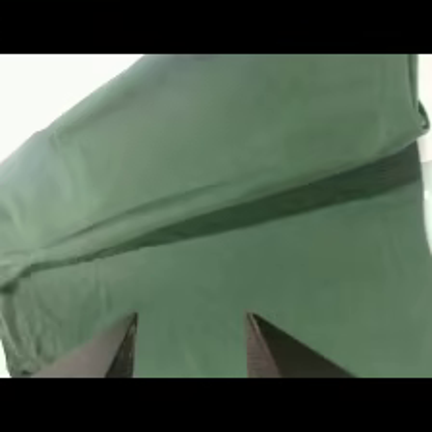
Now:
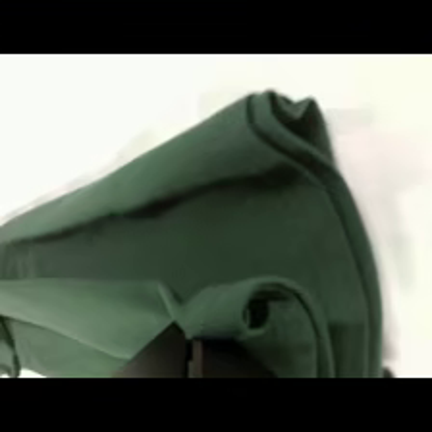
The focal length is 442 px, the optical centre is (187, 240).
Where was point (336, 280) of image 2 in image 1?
out of view
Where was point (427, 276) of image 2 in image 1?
out of view
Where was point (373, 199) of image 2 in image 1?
out of view
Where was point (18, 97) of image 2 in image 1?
out of view
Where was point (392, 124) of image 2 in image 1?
out of view
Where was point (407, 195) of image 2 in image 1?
out of view
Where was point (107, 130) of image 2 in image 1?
out of view
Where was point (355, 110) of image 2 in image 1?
out of view
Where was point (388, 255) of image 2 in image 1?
out of view
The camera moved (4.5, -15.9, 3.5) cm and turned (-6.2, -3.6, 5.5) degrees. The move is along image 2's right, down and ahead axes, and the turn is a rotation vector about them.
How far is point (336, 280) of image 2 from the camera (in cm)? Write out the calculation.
Same point in image 1: out of view, so can't triangulate
Depth ≈ 18.3 cm
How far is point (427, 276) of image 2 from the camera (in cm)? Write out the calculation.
Same point in image 1: out of view, so can't triangulate
Depth ≈ 15.8 cm
